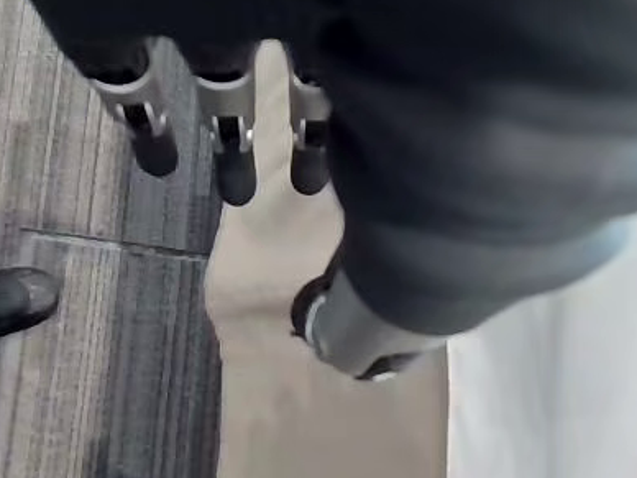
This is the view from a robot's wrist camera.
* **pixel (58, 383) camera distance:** 51 cm
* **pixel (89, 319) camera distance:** 53 cm
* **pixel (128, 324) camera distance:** 55 cm
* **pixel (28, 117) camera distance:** 54 cm
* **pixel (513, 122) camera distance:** 5 cm
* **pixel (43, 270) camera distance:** 52 cm
